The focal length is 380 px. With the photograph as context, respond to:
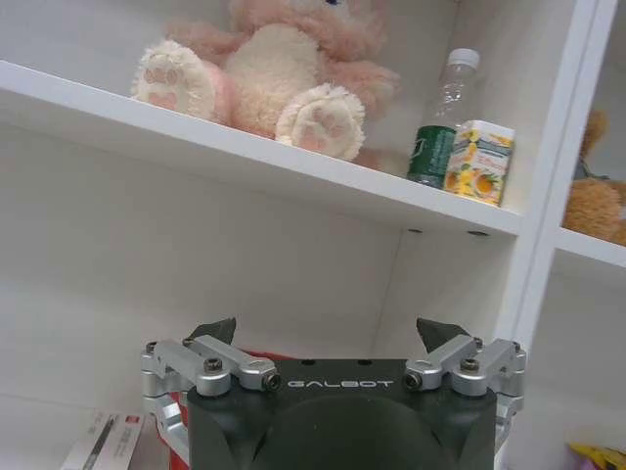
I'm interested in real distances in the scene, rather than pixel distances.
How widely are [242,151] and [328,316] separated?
12.64 inches

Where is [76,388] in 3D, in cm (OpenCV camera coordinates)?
(-29.5, 19.2, 48.2)

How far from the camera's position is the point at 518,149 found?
0.34 metres

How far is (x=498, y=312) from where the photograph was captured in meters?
0.32

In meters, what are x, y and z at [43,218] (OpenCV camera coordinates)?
(-0.327, -0.023, 0.467)

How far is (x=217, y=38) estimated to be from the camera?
1.315ft

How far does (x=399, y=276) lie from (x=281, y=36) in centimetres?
32.7

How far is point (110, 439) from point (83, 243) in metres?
0.23

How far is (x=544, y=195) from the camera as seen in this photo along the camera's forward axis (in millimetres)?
320

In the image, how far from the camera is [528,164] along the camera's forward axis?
1.072 ft

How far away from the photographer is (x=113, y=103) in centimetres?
25.9

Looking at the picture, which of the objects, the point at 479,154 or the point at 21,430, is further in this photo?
the point at 21,430

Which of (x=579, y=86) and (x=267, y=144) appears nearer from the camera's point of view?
(x=267, y=144)

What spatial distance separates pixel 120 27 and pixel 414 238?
0.46 m

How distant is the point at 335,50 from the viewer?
0.42 metres

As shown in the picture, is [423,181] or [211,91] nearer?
[211,91]

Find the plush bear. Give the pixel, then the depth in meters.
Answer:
(265, 68), 0.375 meters

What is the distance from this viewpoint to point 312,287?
52.9 cm
